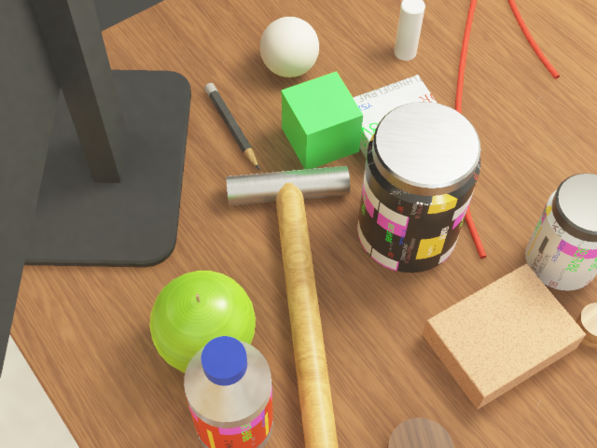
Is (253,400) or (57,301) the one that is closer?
(253,400)

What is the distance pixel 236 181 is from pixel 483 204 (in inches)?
8.94

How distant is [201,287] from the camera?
65.4 centimetres

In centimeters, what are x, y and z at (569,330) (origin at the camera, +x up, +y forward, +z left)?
(-8.6, 68.8, -21.8)

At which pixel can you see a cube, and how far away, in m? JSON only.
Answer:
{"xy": [321, 120], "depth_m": 0.764}

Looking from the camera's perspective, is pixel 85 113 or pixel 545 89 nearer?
pixel 85 113

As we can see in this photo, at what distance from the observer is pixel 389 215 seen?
677mm

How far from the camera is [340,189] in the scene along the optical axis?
771mm

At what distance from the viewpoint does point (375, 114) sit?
802 millimetres

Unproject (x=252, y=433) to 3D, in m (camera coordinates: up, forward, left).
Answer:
(-0.151, 0.618, 0.033)

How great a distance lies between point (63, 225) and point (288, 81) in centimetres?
26.5

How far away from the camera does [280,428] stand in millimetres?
674

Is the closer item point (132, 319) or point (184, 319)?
point (184, 319)

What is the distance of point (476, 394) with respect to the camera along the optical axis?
0.670 meters

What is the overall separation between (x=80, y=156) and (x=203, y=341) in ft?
0.835

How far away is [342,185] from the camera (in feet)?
2.524

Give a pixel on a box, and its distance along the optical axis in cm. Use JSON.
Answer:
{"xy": [502, 335], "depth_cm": 68.6}

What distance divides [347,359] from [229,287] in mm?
120

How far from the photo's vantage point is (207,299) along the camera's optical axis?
2.126 ft
